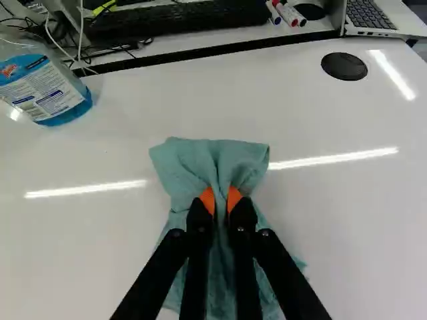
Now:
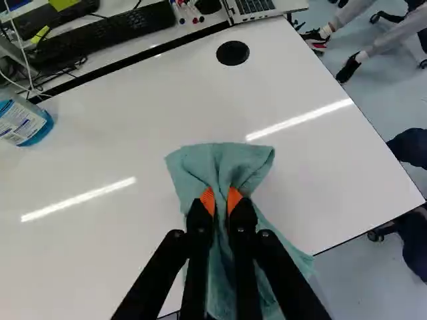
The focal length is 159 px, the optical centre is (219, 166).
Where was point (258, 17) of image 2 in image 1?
[377, 33]
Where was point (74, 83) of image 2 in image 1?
[130, 64]
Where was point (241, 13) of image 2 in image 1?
[356, 25]
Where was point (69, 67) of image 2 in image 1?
[130, 44]
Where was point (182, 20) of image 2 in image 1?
[278, 19]
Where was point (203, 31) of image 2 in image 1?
[303, 35]
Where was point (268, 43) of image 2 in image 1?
[392, 64]
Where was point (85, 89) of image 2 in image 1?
[143, 73]
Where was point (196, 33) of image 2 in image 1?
[294, 37]
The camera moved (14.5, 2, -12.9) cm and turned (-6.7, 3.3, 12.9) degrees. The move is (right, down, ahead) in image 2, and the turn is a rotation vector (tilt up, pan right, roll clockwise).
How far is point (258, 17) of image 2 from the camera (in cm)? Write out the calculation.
Match in image 1: (377, 33)
Lens distortion: too large to triangulate
Estimated depth ~ 43.8 cm
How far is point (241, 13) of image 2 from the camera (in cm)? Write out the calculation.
Match in image 1: (356, 25)
Lens distortion: too large to triangulate
Estimated depth ~ 44.4 cm
